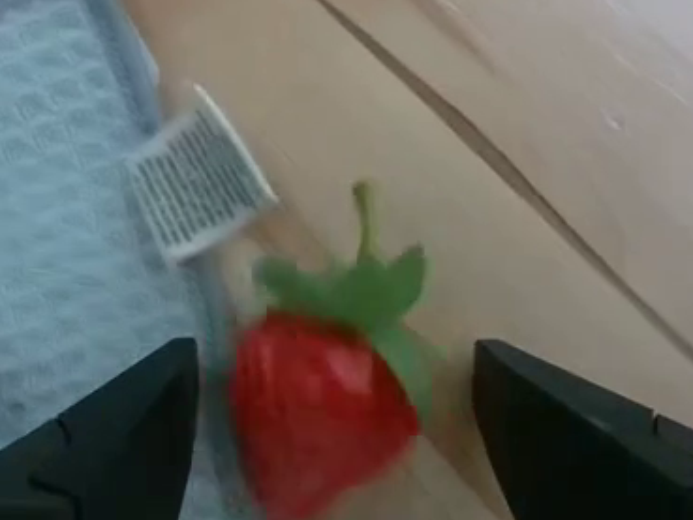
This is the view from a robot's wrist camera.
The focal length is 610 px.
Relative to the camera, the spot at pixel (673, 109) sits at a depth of eleven centimetres.
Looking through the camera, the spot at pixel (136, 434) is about seven centimetres away.
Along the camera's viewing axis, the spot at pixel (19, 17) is twelve centimetres out.
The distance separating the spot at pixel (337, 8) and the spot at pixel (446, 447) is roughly nine centimetres.
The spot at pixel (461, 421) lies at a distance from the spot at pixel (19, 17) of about twelve centimetres.
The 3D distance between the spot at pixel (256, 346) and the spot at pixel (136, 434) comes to three centimetres.
